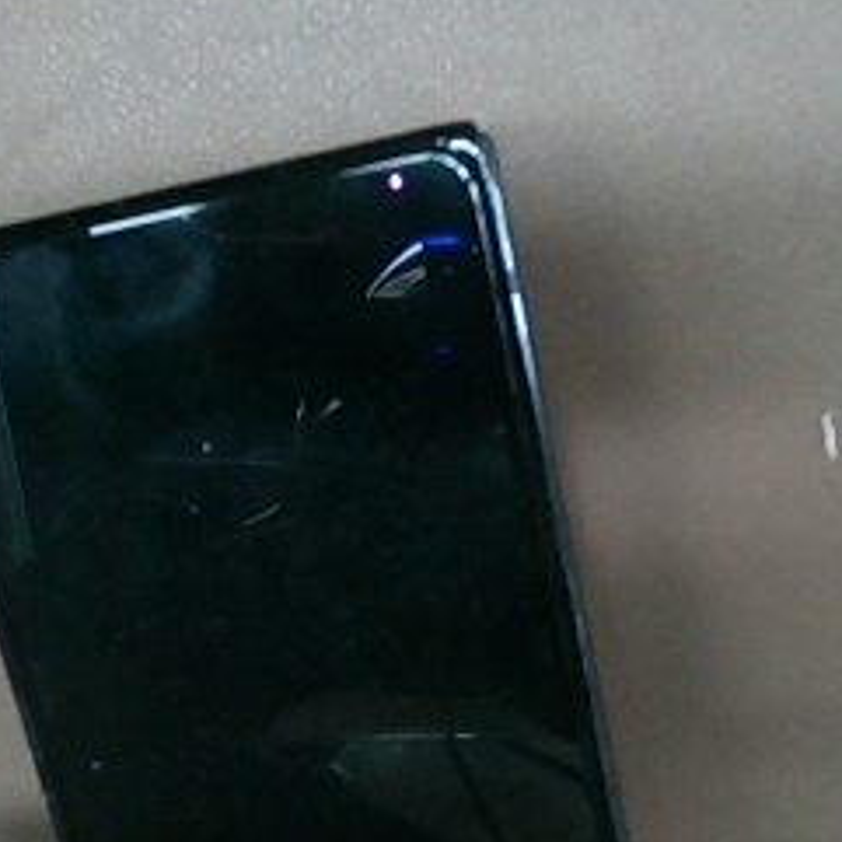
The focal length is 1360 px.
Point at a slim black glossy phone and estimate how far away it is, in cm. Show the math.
Position in the image: (235, 410)
Endpoints: (49, 807), (594, 698)
Size in the image = sqrt((594 - 49)^2 + (807 - 698)^2) = 556 px
Actual size: about 6.8 cm
Depth = focal length * actual size / size in the image = 1360 * 6.8 / 556 = 16.6 cm
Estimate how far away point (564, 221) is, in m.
0.161
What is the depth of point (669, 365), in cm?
16.6
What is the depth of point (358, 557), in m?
0.156
